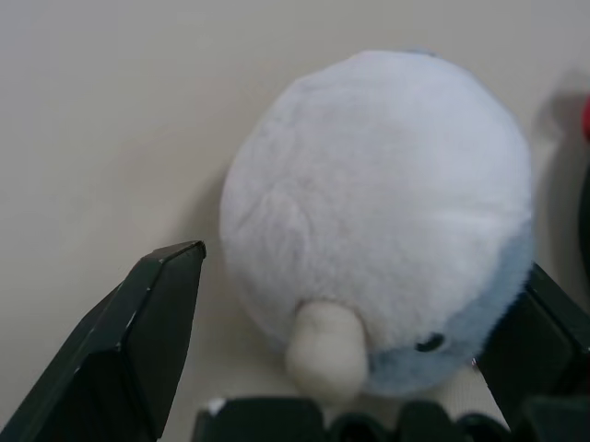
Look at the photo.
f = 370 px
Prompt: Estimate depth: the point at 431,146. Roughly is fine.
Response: ~70 millimeters

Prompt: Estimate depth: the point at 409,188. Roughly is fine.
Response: ~66 millimeters

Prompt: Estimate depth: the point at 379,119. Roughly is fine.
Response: ~75 millimeters

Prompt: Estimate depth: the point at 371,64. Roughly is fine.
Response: ~84 millimeters

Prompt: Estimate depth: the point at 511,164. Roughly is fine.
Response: ~71 millimeters

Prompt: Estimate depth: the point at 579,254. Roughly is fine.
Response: ~113 millimeters

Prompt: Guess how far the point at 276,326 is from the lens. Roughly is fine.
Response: ~70 millimeters

